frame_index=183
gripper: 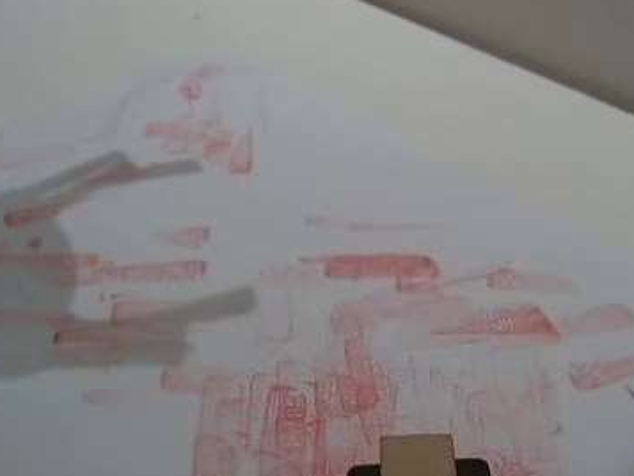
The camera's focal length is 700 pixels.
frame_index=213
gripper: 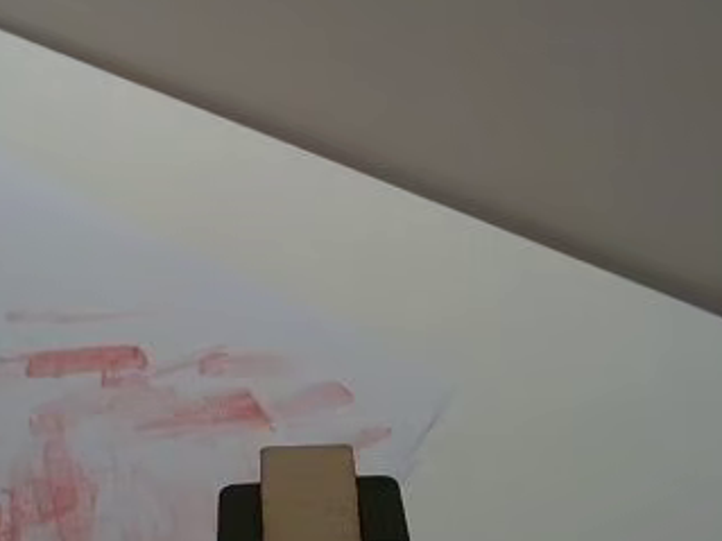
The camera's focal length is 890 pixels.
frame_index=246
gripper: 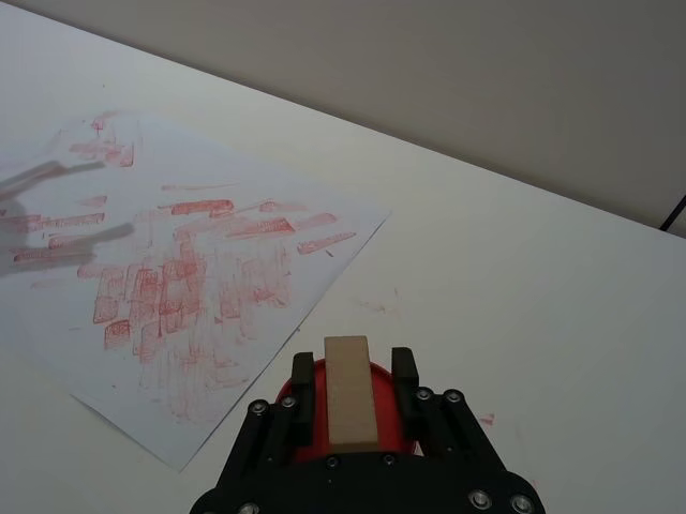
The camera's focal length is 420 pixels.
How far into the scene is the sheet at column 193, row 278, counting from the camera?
Maybe 0.248 m.
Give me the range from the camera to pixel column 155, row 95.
Approximately 0.401 m.
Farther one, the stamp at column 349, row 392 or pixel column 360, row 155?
It would be pixel column 360, row 155.
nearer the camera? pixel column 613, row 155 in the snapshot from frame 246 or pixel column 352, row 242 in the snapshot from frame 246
Pixel column 352, row 242 in the snapshot from frame 246 is nearer.
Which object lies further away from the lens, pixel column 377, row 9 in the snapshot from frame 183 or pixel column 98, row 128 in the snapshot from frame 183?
That's pixel column 377, row 9 in the snapshot from frame 183.
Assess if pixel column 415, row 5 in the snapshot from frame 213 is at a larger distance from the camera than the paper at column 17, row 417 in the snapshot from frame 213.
Yes
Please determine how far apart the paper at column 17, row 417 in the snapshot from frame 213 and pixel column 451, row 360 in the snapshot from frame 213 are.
About 0.153 m.
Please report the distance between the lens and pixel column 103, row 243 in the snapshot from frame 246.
0.262 m, roughly.
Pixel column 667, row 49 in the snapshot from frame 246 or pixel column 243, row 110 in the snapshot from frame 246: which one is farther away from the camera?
Pixel column 243, row 110 in the snapshot from frame 246, it's more distant.
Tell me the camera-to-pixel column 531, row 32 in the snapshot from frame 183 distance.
Approximately 0.374 m.
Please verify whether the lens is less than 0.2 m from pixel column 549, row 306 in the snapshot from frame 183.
No
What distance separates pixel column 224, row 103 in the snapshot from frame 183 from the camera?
Roughly 0.343 m.
